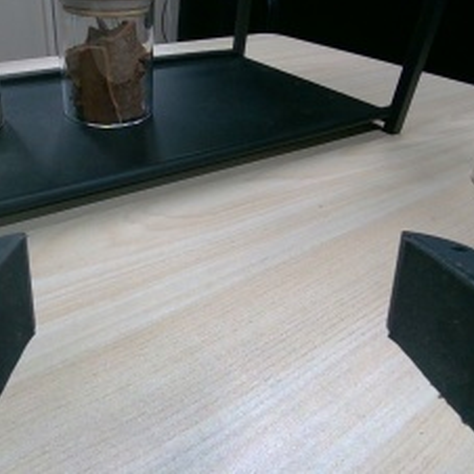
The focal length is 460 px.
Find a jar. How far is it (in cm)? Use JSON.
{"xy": [103, 1], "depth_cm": 26.4}
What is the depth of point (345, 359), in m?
0.164
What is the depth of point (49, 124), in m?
0.311
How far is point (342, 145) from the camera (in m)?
0.329
